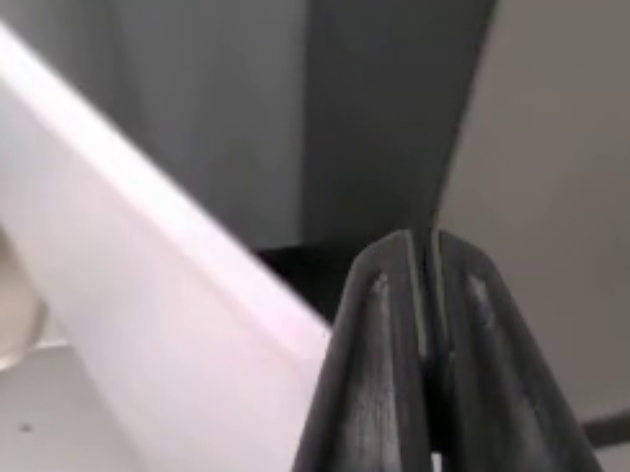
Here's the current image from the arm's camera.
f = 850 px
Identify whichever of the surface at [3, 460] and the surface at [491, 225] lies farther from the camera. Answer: The surface at [3, 460]
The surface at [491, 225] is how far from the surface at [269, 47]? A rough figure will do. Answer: 395 mm
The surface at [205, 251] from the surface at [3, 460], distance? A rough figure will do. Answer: 801 mm
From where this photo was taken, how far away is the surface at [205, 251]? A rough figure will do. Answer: 187 mm
